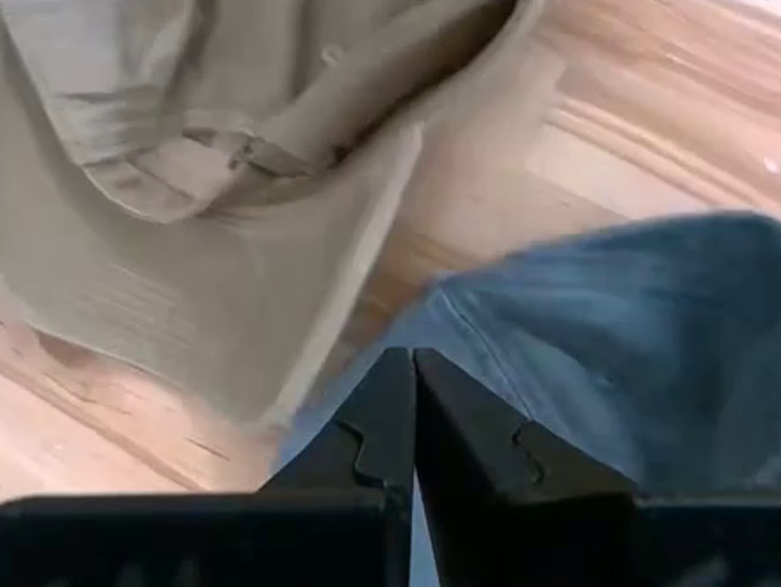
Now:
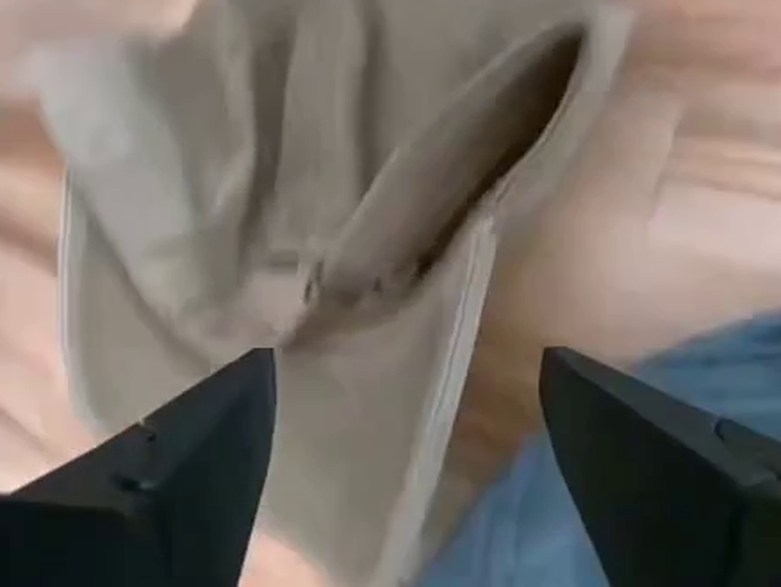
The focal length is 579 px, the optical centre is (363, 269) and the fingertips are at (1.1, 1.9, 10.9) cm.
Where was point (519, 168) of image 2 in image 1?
[444, 86]
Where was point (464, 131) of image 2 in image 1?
[406, 49]
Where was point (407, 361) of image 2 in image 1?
[322, 231]
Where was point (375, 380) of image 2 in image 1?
[288, 246]
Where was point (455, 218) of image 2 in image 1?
[376, 121]
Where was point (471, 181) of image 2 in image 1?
[397, 93]
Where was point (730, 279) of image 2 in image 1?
[571, 205]
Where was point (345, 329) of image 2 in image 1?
[255, 203]
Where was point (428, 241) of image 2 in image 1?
[349, 137]
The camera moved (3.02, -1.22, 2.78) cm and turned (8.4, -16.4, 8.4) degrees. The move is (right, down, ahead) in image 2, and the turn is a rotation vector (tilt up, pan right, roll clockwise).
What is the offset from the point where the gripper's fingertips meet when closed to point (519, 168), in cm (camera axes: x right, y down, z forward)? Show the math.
Same point in image 1: (444, 86)
Lens distortion: small
Corrected for the turn = (444, 86) rotated by (-8.4, 16.4, -8.4) degrees = (594, 143)
Shift in x = 594 − 519 = 75 px
Pixels from centre = 594 − 363 = 231 px
Depth = (focal length × move right − pixels from centre × move ahead) ÷ shift = (579 × 3.02 − 231 × 2.78) ÷ 75 = (1748.58 − 642.18) ÷ 75 = 1106.4 ÷ 75 = 14.8 cm
Right of the camera = (x − centre x) × depth ÷ focal length = (519 − 363) × 14.8 ÷ 579 = 4.0 cm
Down from the camera = (y − centre y) × depth ÷ focal length = (168 − 269) × 14.8 ÷ 579 = -2.6 cm
Offset = (right, down, depth) − fingertips = (4.0, -2.6, 14.8) − (1.1, 1.9, 10.9) = (2.9, -4.5, 3.9) cm
Between the fingers? no
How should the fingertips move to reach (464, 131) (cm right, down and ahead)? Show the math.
Same point in image 1: (406, 49)
Lens distortion: small
Corrected for the turn = (406, 49) rotated by (-8.4, 16.4, -8.4) degrees = (547, 116)
Shift in x = 547 − 464 = 83 px
Pixels from centre = 547 − 363 = 184 px
Depth = (focal length × move right − pixels from centre × move ahead) ÷ shift = (579 × 3.02 − 184 × 2.78) ÷ 83 = (1748.58 − 511.52) ÷ 83 = 1237.06 ÷ 83 = 14.9 cm
Right of the camera = (x − centre x) × depth ÷ focal length = (464 − 363) × 14.9 ÷ 579 = 2.6 cm
Down from the camera = (y − centre y) × depth ÷ focal length = (131 − 269) × 14.9 ÷ 579 = -3.6 cm
Offset = (right, down, depth) − fingertips = (2.6, -3.6, 14.9) − (1.1, 1.9, 10.9) = (1.5, -5.5, 4.0) cm
Between the fingers? no
